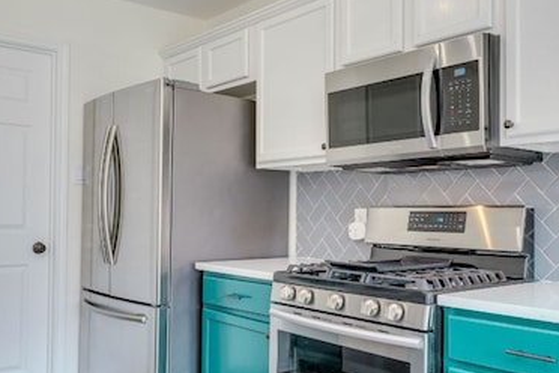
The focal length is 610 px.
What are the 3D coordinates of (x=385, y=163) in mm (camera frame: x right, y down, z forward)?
(437, -95, 2505)

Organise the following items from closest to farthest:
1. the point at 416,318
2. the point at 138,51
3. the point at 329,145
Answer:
the point at 416,318, the point at 329,145, the point at 138,51

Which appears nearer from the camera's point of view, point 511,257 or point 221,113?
point 511,257

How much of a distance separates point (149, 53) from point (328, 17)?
1.59 m

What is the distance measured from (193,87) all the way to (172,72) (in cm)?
89

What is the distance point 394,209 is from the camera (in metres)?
2.70

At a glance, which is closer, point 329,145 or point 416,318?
point 416,318

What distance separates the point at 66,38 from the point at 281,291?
215 centimetres

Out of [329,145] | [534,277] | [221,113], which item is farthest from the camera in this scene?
[221,113]

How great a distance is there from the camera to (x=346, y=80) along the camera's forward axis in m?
2.52

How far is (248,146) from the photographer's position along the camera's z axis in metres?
3.23

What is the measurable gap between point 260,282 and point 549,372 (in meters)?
1.32

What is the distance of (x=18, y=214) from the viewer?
3.42 metres

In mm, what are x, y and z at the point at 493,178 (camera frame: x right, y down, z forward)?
(833, -32, 2351)

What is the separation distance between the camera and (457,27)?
7.07 ft

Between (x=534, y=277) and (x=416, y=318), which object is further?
(x=534, y=277)

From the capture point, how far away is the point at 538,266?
2.19m

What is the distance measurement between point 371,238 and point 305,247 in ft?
1.84

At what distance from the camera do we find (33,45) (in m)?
3.47

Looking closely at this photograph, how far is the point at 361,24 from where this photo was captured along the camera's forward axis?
2.53 m

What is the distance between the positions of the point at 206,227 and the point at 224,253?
0.17 m

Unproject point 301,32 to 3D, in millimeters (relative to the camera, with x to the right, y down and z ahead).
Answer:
(101, -702, 2829)

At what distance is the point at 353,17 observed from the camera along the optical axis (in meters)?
2.57
